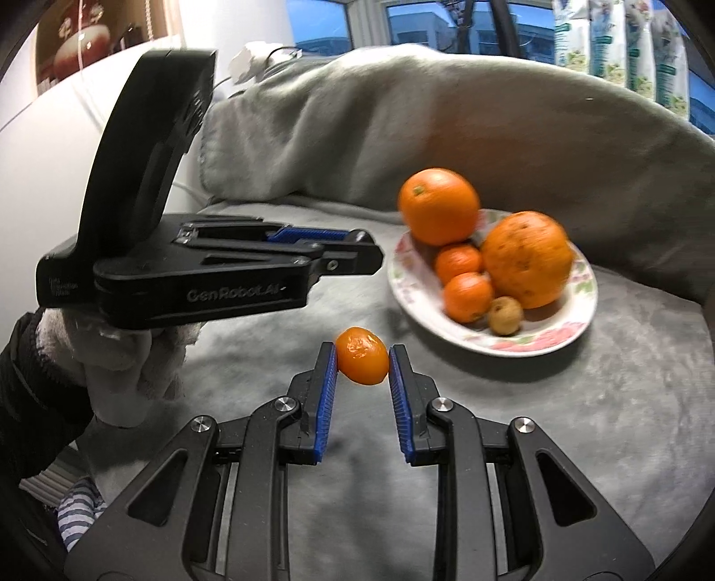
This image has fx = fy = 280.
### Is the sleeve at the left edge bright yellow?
No, the sleeve at the left edge is black.

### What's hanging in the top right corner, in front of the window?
It's a row of white, blue and green printed packets or a similar patterned hanging.

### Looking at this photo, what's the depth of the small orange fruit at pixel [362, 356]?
Approximately 11.4 cm.

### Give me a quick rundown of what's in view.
A black gripper with blue finger pads is holding a small orange fruit over a grey fabric-covered surface. A floral-rimmed plate with larger and smaller orange fruits and a small brownish round item sits behind it. On the left, a gloved hand holds a second black gripper, and there are windows at the back.

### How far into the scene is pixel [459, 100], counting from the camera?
Roughly 19.8 cm from the viewpoint.

